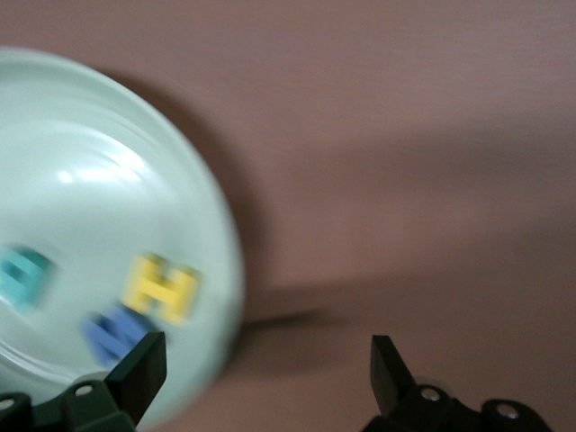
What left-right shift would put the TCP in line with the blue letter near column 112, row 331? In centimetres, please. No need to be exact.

left 9 centimetres

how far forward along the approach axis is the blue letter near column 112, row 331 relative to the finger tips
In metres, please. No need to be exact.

0.03 metres

